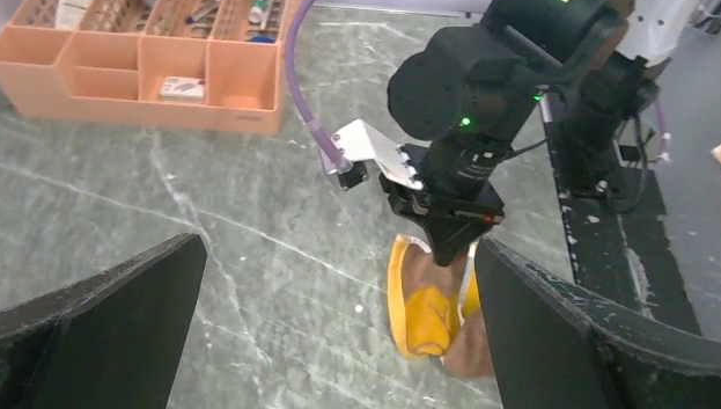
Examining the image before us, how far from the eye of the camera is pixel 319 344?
18.77 inches

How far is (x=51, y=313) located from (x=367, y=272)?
442 millimetres

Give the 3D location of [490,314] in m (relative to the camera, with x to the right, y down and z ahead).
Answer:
(0.035, 0.029, 0.135)

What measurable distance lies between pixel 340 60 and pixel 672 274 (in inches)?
19.04

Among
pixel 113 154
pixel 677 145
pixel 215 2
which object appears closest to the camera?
pixel 113 154

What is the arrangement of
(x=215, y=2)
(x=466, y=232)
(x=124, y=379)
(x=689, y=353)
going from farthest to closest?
(x=215, y=2) > (x=466, y=232) > (x=124, y=379) > (x=689, y=353)

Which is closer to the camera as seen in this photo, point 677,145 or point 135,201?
point 135,201

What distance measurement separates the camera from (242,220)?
54.7 centimetres

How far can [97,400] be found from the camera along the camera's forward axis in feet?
0.300

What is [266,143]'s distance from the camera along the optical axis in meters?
0.609

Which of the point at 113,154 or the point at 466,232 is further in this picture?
the point at 113,154

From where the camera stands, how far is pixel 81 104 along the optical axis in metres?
0.588

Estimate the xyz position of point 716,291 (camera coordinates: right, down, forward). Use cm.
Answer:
(37.5, 9.1, 52.5)

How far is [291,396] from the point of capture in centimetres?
45.0

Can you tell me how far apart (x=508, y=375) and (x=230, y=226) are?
459 millimetres

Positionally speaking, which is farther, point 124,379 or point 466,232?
point 466,232

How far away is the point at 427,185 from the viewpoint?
15.97 inches

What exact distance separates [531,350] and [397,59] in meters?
0.647

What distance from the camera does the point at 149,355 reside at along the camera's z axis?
11.4 centimetres

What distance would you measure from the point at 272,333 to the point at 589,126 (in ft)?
1.419

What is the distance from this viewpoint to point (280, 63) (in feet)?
1.901

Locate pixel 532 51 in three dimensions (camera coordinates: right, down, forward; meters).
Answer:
(0.118, -0.105, 0.340)

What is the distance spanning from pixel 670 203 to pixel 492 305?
1.842ft
